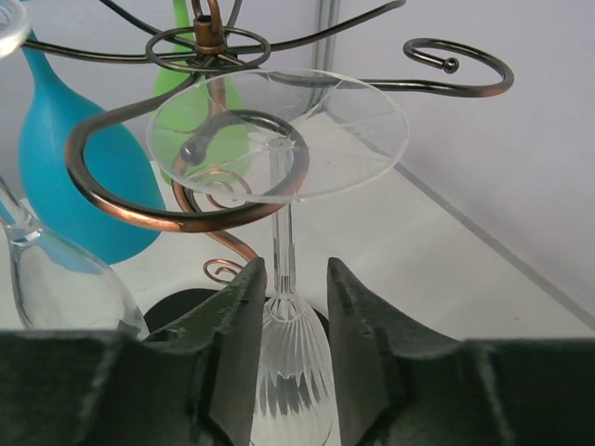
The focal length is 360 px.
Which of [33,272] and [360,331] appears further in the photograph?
[33,272]

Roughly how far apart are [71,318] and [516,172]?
1.717 ft

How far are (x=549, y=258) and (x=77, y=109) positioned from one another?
56.1cm

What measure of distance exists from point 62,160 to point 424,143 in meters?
0.540

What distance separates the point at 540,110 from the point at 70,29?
621 mm

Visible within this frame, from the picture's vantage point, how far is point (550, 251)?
1.597ft

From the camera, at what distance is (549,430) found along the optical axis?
0.097 ft

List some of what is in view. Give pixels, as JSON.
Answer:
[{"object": "clear ribbed wine glass", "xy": [293, 372]}]

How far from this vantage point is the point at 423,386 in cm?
4.8

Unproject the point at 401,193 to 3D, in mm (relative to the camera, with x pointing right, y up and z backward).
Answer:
(165, 48, -594)

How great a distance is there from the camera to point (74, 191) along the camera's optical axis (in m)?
0.212

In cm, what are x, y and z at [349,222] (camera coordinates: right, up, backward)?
(7.2, 0.0, -54.1)

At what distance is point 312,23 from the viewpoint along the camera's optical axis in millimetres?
680

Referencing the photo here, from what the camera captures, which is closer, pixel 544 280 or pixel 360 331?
pixel 360 331

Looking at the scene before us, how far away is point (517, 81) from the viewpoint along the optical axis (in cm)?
44.4

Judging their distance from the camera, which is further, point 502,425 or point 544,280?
point 544,280

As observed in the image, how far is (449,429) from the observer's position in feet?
0.138

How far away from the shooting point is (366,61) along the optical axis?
0.651 m
